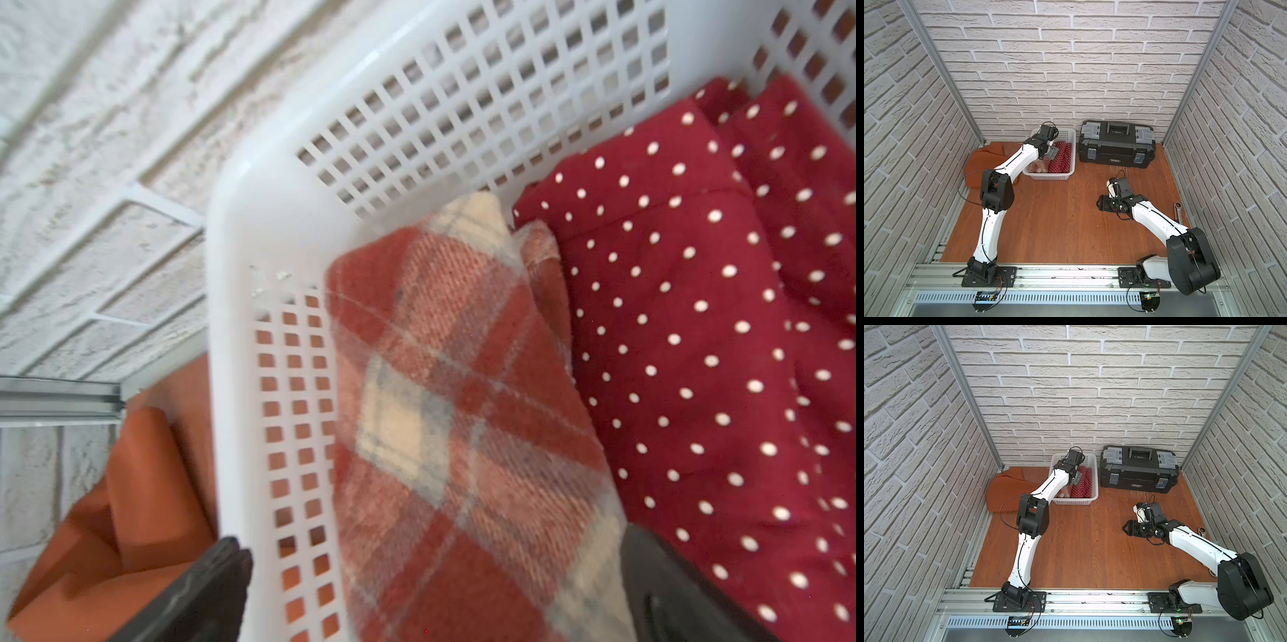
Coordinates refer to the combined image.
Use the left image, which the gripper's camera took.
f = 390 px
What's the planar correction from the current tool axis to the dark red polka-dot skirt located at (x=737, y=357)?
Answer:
9.5 cm right / 2.2 cm up.
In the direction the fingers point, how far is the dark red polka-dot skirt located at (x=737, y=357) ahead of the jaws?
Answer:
4.5 cm.
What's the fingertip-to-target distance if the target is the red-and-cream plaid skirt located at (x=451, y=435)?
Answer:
5.0 cm.
